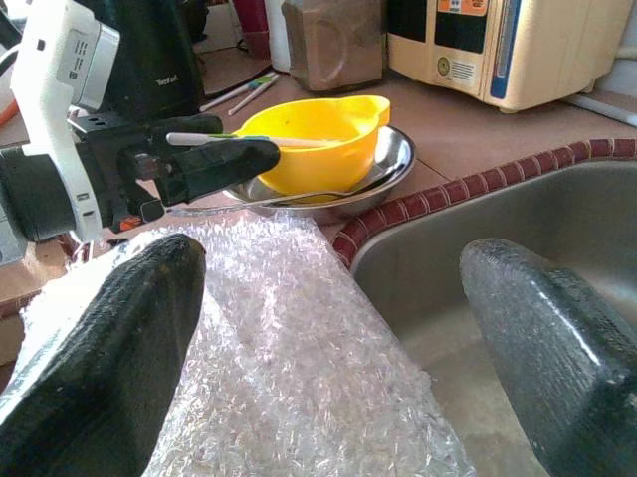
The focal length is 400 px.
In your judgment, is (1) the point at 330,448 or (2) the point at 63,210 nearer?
(1) the point at 330,448

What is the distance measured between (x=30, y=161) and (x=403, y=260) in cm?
25.7

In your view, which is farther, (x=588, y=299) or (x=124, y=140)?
(x=124, y=140)

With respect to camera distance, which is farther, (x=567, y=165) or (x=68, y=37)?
(x=567, y=165)

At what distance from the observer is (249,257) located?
0.799 ft

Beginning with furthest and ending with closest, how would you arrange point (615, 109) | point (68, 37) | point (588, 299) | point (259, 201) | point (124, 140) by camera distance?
point (615, 109) → point (259, 201) → point (124, 140) → point (68, 37) → point (588, 299)

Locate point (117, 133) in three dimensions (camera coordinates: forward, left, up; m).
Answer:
(0.217, 0.110, 0.053)

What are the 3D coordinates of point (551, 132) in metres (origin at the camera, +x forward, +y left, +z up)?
(0.381, -0.229, 0.095)

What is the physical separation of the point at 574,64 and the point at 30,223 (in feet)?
1.507

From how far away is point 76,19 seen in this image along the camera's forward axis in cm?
17.6

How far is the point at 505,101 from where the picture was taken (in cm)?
38.1

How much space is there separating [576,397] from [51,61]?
0.732 ft

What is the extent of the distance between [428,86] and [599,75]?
0.610ft

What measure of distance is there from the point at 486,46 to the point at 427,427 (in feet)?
1.195

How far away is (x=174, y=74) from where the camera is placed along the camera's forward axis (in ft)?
1.619

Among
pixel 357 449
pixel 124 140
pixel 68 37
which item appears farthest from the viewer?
pixel 124 140

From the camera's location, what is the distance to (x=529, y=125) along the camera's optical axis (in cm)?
39.7

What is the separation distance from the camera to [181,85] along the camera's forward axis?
504 mm

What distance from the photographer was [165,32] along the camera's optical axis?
47.4cm

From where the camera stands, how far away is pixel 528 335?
0.072 m

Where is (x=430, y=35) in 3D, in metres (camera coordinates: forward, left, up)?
(0.439, -0.127, 0.219)

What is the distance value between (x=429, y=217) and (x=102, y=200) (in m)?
0.232

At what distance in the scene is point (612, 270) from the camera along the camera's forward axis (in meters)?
0.385
